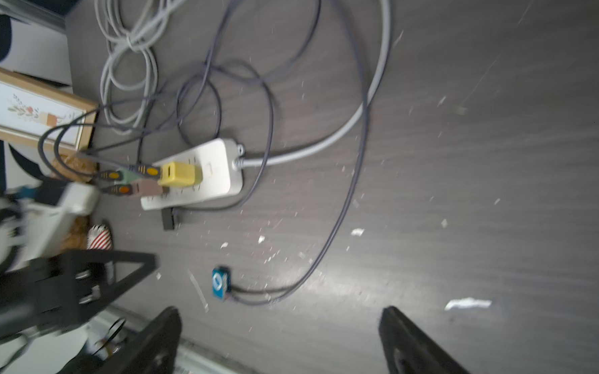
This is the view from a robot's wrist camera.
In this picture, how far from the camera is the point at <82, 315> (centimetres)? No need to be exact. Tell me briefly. 20 centimeters.
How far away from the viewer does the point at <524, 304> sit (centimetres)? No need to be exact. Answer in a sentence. That's 20 centimeters.
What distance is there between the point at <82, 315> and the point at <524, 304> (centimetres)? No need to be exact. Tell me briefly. Somewhere around 40 centimeters.
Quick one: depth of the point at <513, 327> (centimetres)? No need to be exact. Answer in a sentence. That's 21 centimeters.
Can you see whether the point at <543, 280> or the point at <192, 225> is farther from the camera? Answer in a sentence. My answer is the point at <192, 225>.
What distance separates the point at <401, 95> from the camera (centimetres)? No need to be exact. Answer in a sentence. I'd say 23 centimeters.
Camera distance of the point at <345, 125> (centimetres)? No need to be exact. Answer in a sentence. It's 26 centimeters away.
